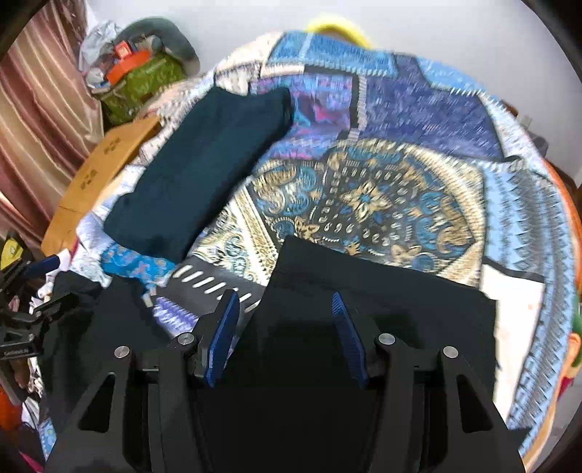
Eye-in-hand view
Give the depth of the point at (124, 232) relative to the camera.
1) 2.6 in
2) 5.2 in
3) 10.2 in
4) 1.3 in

3

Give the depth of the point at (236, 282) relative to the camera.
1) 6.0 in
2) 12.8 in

1

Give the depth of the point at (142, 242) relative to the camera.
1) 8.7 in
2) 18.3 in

1

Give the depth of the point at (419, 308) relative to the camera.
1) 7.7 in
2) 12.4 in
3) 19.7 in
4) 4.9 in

4

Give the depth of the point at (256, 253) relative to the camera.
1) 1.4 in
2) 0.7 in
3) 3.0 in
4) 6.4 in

4

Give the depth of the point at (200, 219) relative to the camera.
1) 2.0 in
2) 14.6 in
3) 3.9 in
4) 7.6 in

4

